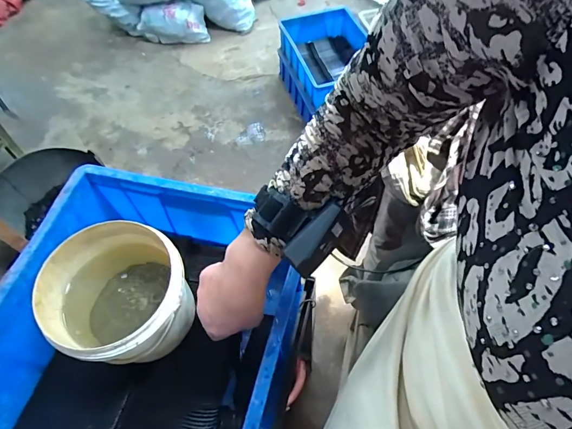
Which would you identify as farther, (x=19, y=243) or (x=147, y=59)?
(x=147, y=59)

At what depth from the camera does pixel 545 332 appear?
5.12 inches

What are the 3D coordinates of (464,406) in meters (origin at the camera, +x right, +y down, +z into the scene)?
(0.117, 0.126, 0.236)

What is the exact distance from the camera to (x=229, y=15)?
2186 mm

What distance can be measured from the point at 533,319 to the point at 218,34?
242.3cm

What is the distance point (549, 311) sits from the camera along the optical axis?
0.130 metres

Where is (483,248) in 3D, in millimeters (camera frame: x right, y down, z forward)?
(91, 16, 165)

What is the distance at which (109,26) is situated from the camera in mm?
2214

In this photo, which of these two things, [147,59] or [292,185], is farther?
[147,59]

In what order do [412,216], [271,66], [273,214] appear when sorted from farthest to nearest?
[271,66] > [412,216] > [273,214]

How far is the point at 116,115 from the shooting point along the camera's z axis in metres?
1.774

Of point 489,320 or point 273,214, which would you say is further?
point 273,214

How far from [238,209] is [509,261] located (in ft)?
1.251

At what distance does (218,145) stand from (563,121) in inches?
62.95

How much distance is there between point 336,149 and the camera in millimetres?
322

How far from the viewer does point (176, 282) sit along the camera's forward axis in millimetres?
422

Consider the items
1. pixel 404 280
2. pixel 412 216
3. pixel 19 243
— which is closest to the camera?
pixel 404 280

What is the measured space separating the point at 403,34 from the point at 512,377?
18.6 centimetres

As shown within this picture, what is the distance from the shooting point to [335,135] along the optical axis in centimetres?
31.8

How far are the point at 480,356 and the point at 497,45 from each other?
0.436ft

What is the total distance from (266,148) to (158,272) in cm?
118.8

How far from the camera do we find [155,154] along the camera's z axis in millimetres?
1634

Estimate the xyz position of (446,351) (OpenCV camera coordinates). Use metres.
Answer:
(0.121, 0.103, 0.270)
